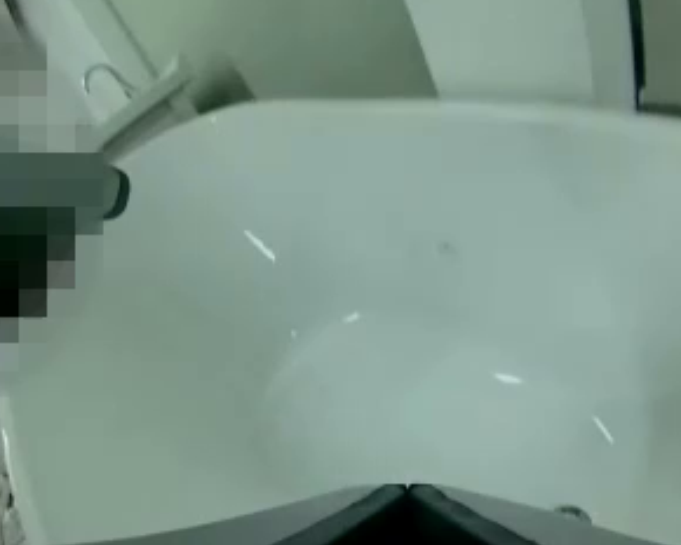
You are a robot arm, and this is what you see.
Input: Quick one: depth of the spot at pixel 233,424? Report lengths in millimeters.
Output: The camera is 768 millimeters from the spot at pixel 233,424.
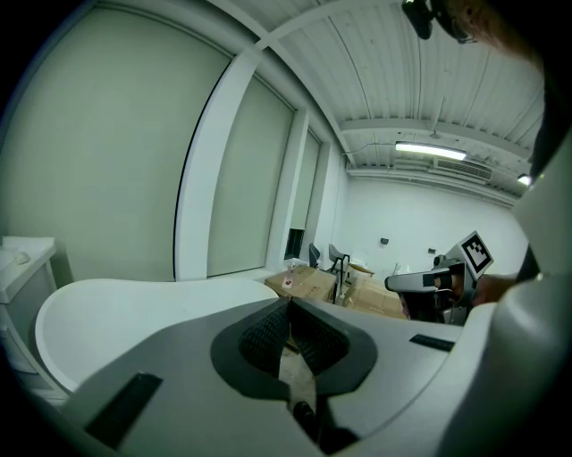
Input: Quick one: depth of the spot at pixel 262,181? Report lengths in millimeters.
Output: The camera is 1462 millimeters from the spot at pixel 262,181.
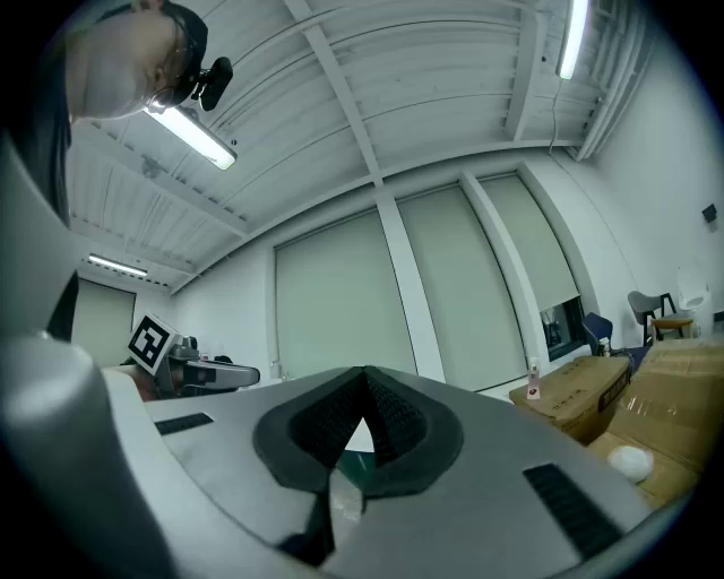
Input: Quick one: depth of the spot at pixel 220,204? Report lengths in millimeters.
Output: The camera is 1702 millimeters from the spot at pixel 220,204.
